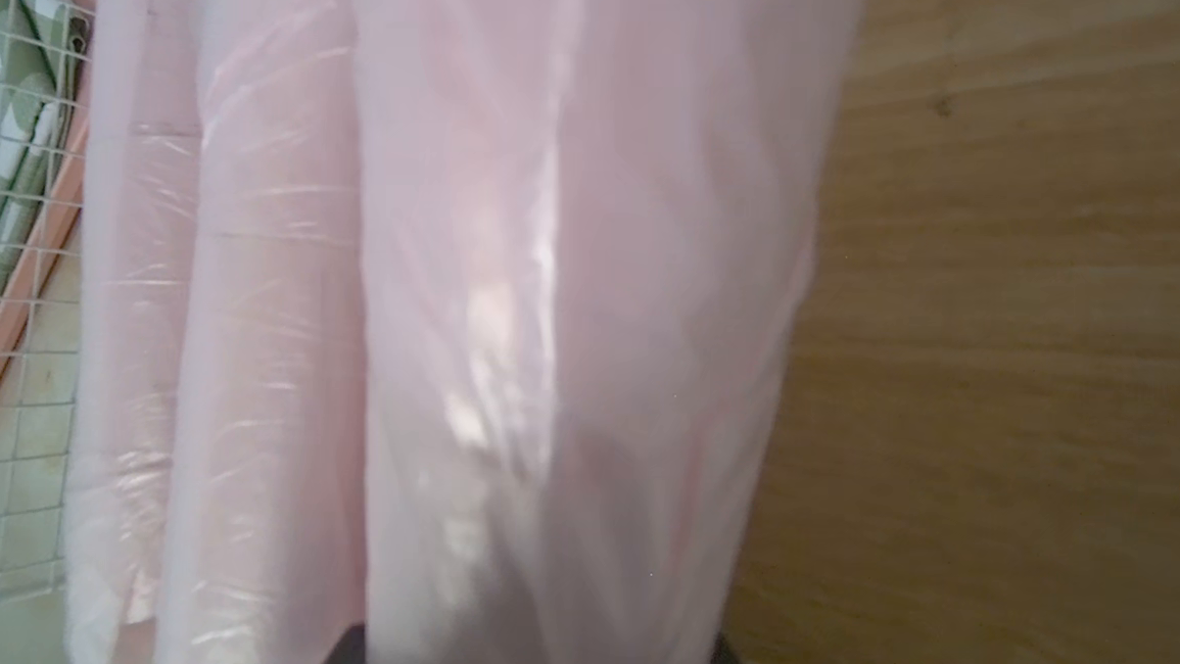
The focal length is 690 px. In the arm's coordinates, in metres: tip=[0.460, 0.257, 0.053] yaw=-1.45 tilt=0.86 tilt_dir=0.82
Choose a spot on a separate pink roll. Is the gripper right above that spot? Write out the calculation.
Separate pink roll: pixel (137, 216)
Going straight down, the gripper lands at: (541, 639)
Gap right in the image ≈ -0.088 m
Gap up in the image ≈ 0.062 m
Image right, in the arm's axes = (cos(yaw), sin(yaw)) = (cos(-1.45), sin(-1.45)) = (0.121, -0.993)
Image up, in the arm's axes = (-sin(yaw), cos(yaw)) = (0.993, 0.121)
Move = gap right × image right + gap up × image up = -0.088 × (0.121, -0.993) + 0.062 × (0.993, 0.121) = (0.051, 0.095) m
New position = tip + move = (0.460, 0.257) + (0.051, 0.095) = (0.511, 0.352) m
Length of the move = √(0.051² + 0.095²) = 0.108 m
Lined up (within 0.02 m)? 0.108 ≥ 0.02, so no
